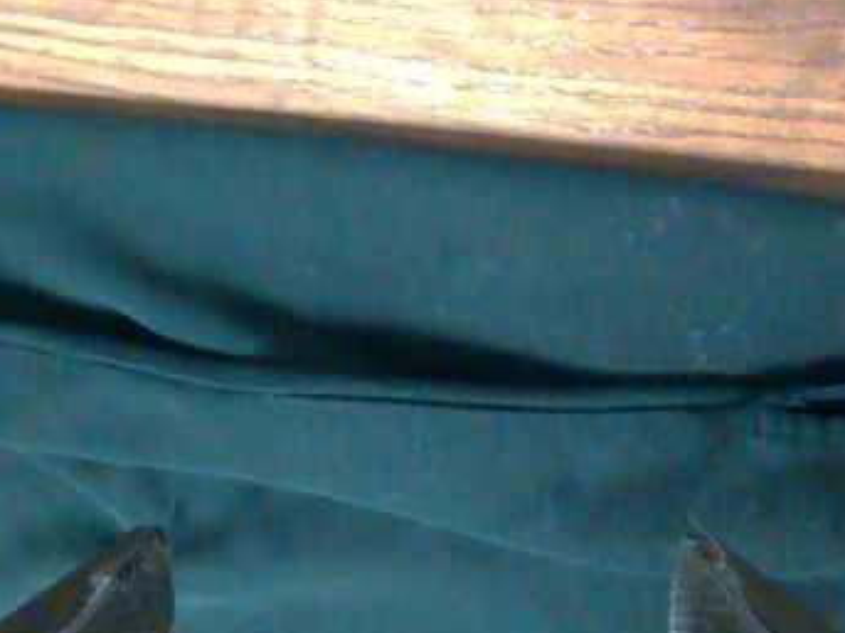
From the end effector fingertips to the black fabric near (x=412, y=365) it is 6.0 inches.
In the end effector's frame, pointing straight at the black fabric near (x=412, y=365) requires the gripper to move down.
